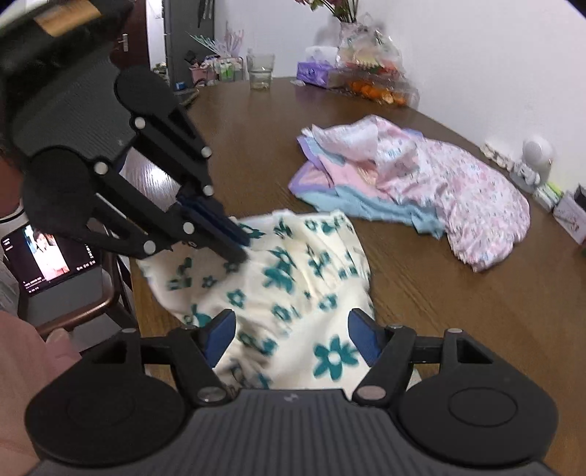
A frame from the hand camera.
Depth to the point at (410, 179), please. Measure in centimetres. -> 34.4
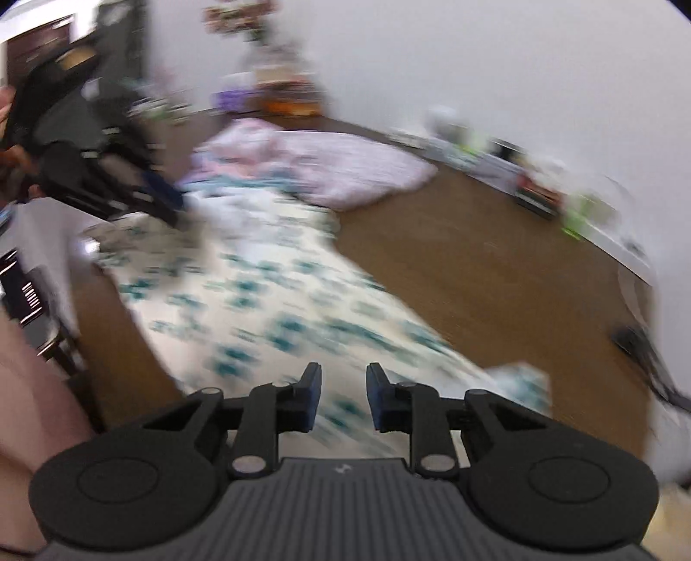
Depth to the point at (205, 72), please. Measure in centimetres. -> 137.7
